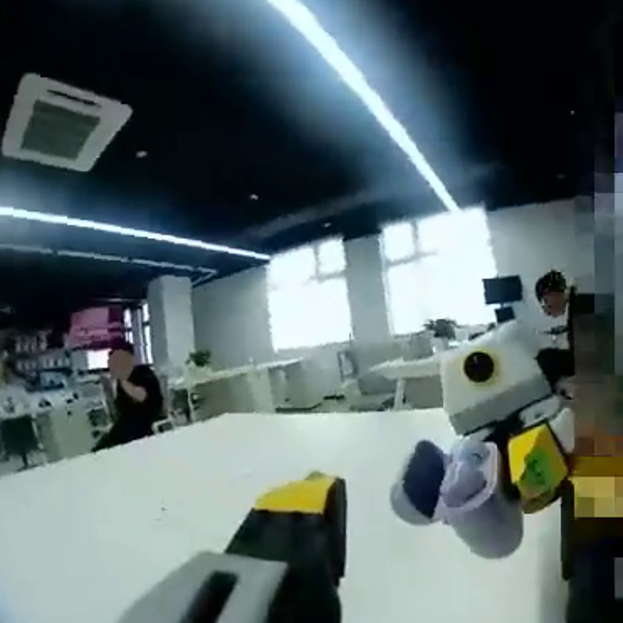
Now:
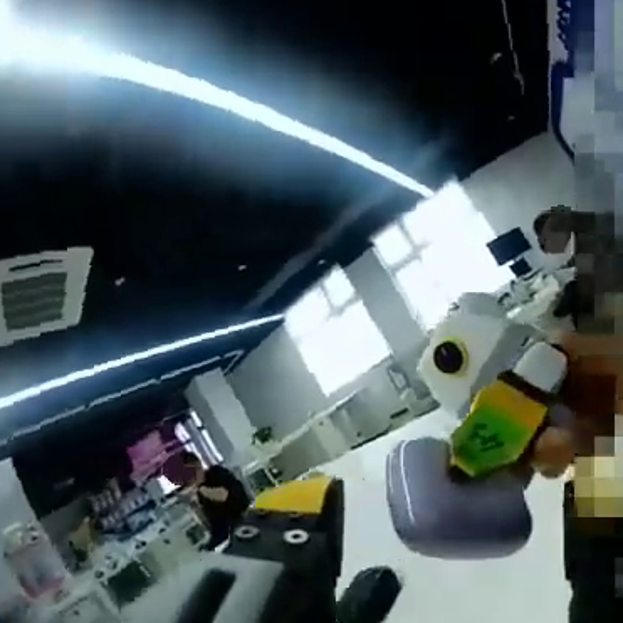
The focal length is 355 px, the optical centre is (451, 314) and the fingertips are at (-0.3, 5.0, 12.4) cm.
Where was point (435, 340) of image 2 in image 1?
[471, 347]
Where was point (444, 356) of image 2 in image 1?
[474, 364]
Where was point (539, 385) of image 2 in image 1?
[562, 442]
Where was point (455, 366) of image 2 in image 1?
[482, 377]
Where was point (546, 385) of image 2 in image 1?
[567, 445]
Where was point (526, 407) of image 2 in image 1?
[556, 455]
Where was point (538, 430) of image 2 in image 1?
[562, 479]
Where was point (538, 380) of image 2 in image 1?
[562, 438]
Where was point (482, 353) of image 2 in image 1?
[513, 377]
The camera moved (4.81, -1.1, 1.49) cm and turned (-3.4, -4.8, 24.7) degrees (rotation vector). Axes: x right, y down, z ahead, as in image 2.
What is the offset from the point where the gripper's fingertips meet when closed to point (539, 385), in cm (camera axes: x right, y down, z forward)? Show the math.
Match in image 1: (562, 442)
Lens distortion: too large to triangulate
Depth ≈ 15.9 cm
Right of the camera ≈ 4.1 cm
Down from the camera ≈ 3.3 cm
Offset = (right, down, depth) - fingertips = (4.1, 3.3, 15.9) - (-0.3, 5.0, 12.4) = (4.4, -1.7, 3.5) cm
Would closing now pinch that exact spot? no
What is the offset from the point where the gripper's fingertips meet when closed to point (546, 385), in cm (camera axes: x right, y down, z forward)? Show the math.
Match in image 1: (567, 445)
Lens distortion: too large to triangulate
Depth ≈ 16.0 cm
Right of the camera ≈ 4.5 cm
Down from the camera ≈ 3.3 cm
Offset = (right, down, depth) - fingertips = (4.5, 3.3, 16.0) - (-0.3, 5.0, 12.4) = (4.8, -1.7, 3.6) cm
Would closing now pinch that exact spot? no
